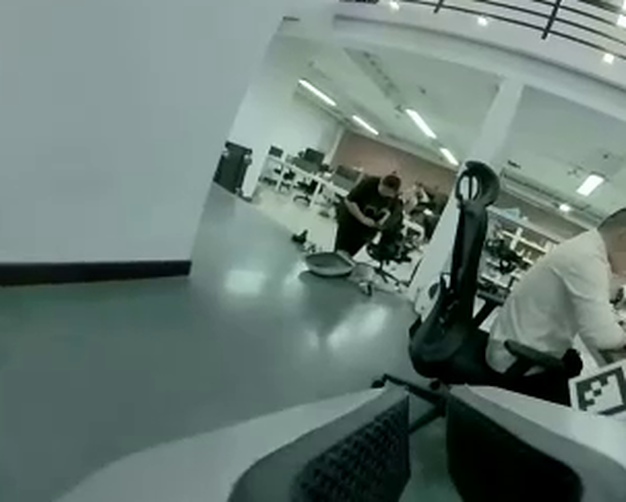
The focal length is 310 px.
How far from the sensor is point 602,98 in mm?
1514

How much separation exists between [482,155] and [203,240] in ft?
7.16

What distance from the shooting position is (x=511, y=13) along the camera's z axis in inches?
75.42

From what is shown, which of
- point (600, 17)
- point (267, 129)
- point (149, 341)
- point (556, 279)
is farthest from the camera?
point (267, 129)

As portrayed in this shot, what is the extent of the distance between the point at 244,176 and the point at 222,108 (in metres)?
2.69

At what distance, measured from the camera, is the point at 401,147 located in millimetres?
3941

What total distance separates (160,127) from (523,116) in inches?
113.88

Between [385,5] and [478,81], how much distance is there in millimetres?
1211

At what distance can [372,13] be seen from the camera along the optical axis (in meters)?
2.55

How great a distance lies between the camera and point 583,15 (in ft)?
5.05

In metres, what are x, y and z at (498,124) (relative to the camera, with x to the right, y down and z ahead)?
(1.385, -0.999, 1.990)

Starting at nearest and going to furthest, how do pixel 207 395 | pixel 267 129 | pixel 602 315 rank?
pixel 602 315, pixel 207 395, pixel 267 129

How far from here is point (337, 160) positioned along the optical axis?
4.42 m

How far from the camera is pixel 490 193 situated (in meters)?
0.80

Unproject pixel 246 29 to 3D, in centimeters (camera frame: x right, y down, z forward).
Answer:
(-35.3, -97.1, 126.9)

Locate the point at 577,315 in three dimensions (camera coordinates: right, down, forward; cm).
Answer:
(70.7, 19.3, 64.1)

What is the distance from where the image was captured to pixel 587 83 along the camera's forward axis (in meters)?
1.57

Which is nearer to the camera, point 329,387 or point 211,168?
point 329,387

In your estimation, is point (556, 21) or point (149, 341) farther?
point (556, 21)

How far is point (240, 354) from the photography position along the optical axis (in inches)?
53.34

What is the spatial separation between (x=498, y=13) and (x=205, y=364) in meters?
3.31

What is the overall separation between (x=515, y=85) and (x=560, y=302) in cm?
208.2

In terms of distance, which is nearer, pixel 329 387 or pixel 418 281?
pixel 329 387
